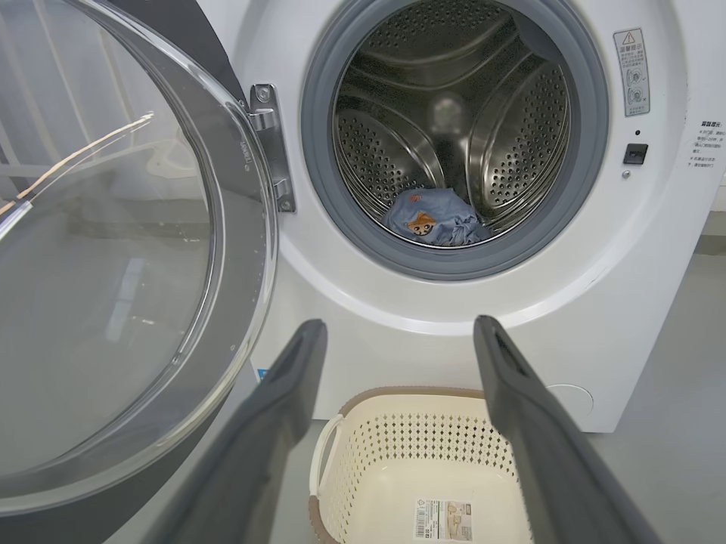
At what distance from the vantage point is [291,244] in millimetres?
471

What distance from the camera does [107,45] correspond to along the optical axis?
0.216 meters

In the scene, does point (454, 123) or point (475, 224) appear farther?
point (454, 123)

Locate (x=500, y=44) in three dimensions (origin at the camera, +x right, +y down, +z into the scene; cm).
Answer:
(22.4, -37.7, 56.4)

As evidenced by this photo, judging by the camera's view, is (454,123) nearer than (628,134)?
No

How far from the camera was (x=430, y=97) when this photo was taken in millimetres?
662

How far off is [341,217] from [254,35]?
7.93 inches

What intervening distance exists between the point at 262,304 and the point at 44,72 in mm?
181

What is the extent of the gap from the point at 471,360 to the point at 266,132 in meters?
0.386

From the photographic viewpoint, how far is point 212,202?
313 millimetres

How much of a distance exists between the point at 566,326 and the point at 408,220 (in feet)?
0.880

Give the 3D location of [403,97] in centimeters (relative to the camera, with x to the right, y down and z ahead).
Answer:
(7.5, -32.6, 66.8)

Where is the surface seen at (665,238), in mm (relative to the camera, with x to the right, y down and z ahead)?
(336, -37, 362)

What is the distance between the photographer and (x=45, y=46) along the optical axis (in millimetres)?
192

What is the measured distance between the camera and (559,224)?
0.397 m

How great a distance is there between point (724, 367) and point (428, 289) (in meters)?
0.687

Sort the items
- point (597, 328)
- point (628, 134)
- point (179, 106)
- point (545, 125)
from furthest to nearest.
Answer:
point (545, 125) → point (597, 328) → point (628, 134) → point (179, 106)

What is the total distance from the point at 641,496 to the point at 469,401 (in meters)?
0.277

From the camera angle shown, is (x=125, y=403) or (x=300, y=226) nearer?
(x=125, y=403)

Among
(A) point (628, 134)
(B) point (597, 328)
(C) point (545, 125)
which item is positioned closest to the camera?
(A) point (628, 134)

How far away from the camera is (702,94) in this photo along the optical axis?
289mm

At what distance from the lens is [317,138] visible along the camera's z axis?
0.398 meters

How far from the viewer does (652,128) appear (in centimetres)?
32.8
